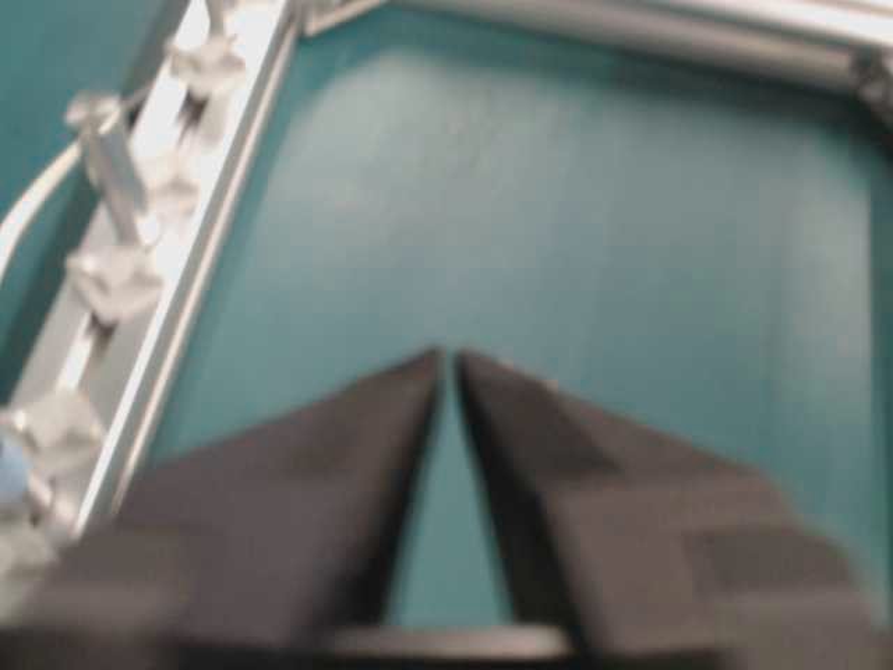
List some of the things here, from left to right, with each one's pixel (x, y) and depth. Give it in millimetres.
metal bracket: [57, 432]; 217 mm
metal rod: [99, 119]; 215 mm
metal bracket: [116, 284]; 239 mm
metal bracket: [173, 193]; 257 mm
metal bracket: [209, 69]; 285 mm
metal rod: [825, 45]; 329 mm

